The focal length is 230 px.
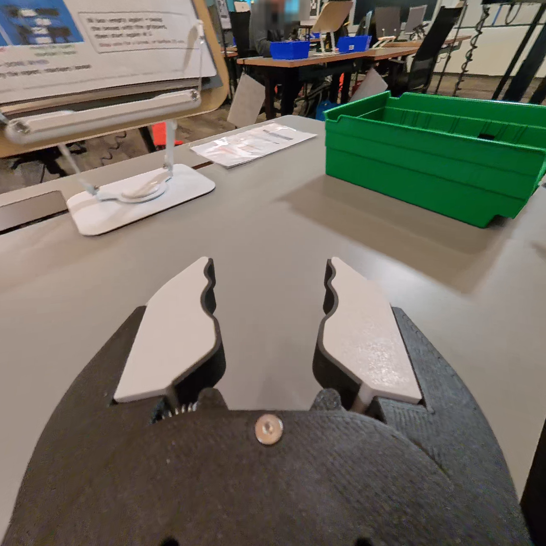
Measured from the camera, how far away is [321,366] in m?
0.073

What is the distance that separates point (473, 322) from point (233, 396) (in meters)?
0.227

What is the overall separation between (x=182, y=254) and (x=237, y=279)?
0.090m

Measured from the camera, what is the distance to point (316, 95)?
2.717 m

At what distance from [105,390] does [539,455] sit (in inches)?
10.31

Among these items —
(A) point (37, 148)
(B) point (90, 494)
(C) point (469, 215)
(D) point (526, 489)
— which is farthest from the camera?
(C) point (469, 215)

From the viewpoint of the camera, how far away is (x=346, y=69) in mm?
2255

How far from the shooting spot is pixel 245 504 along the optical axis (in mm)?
40

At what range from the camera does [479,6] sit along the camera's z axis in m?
3.554

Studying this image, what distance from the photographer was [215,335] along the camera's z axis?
76mm

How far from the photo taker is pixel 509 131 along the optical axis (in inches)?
14.64

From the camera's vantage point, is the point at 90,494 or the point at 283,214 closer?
the point at 90,494

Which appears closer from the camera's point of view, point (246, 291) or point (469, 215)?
point (246, 291)

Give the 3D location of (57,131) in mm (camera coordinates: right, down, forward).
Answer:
(-227, -149, 241)

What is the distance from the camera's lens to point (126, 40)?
0.262 m

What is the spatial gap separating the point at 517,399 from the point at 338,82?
3439 mm

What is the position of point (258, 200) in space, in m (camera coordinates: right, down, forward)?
(-0.024, -0.123, 0.389)

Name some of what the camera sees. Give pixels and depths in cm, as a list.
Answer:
- bare grey table (266, 224): 33.8 cm
